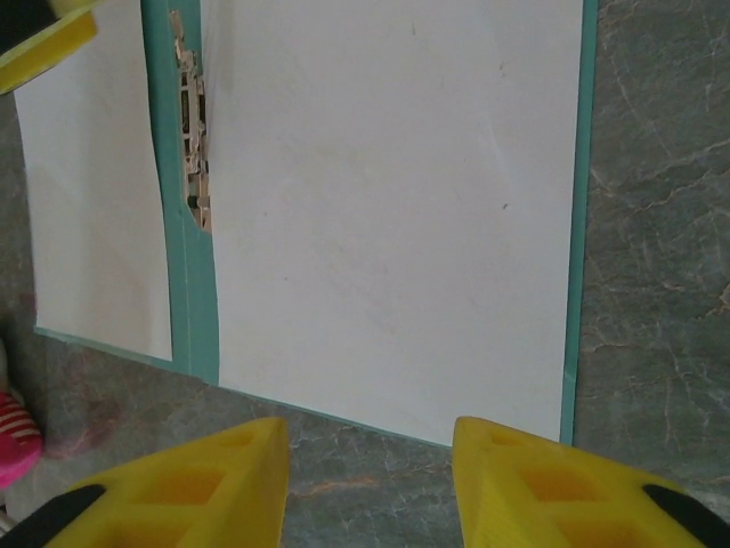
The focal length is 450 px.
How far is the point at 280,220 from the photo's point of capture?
261 mm

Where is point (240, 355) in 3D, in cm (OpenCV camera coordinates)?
(-8.6, 5.6, 29.4)

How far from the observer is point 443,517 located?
0.23 metres

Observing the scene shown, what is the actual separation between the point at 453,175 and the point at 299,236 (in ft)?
0.32

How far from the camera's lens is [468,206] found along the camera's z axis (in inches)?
7.96

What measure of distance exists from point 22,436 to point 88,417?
101mm

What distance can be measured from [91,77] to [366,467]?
13.82 inches

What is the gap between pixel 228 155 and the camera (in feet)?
0.90

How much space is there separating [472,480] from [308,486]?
23.2 centimetres

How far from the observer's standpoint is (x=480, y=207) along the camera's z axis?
0.20 meters

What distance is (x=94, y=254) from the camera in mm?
375

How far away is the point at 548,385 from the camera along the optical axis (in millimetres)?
194

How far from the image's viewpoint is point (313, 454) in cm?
27.4

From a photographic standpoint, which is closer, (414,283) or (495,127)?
(495,127)

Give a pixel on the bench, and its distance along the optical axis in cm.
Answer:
[662,228], 16.6 cm

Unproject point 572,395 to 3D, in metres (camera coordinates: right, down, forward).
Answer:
(0.087, 0.054, 0.190)

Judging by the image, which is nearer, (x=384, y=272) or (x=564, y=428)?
(x=564, y=428)

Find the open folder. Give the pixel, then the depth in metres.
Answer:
(188, 297), 0.314 metres

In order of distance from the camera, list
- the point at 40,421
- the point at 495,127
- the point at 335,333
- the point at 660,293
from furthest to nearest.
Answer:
the point at 40,421
the point at 335,333
the point at 495,127
the point at 660,293

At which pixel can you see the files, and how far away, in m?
[388,206], 0.223 m
